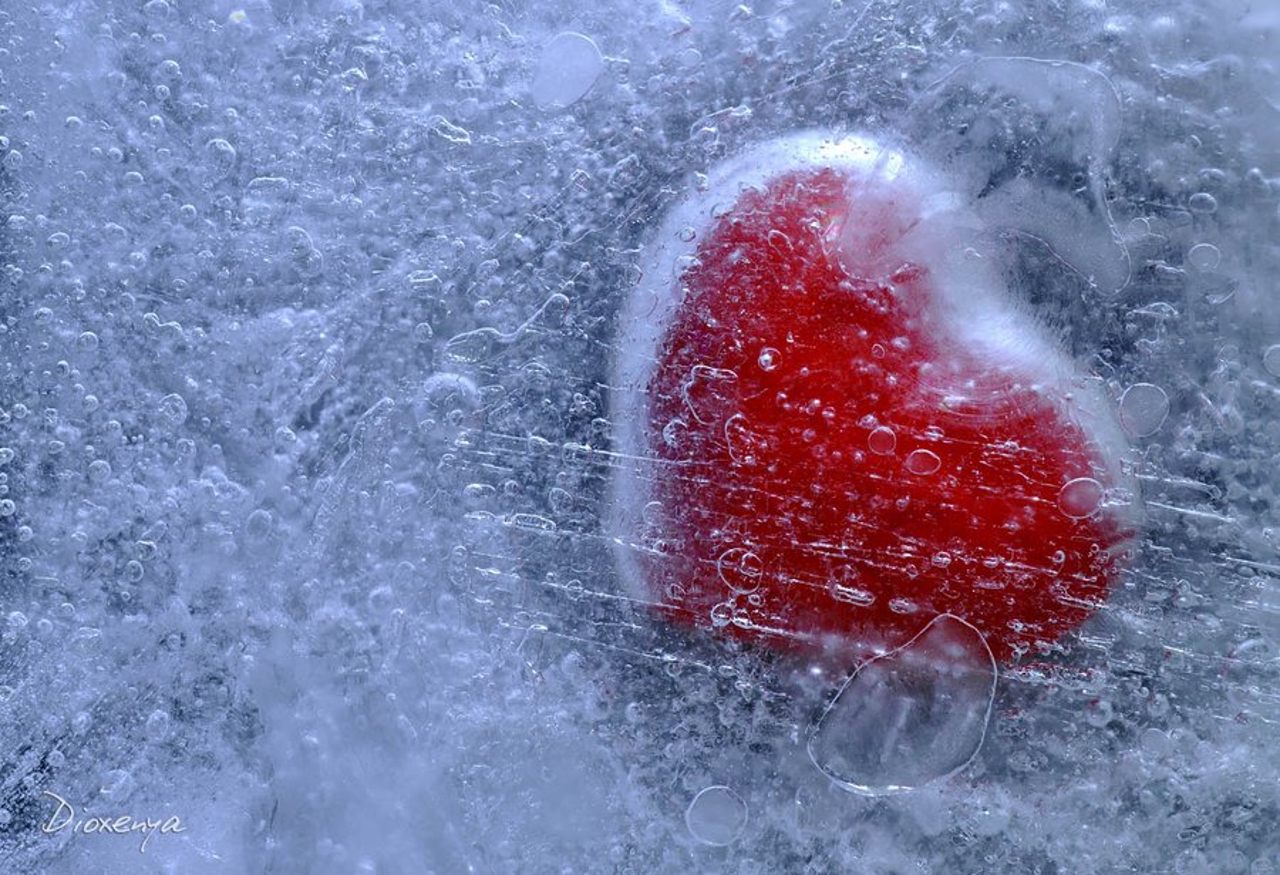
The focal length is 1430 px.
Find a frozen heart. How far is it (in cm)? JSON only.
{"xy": [852, 417], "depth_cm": 9.8}
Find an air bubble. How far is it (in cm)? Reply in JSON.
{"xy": [566, 71], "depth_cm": 10.3}
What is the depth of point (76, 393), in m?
0.10
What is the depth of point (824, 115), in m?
0.10
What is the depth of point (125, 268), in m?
0.10
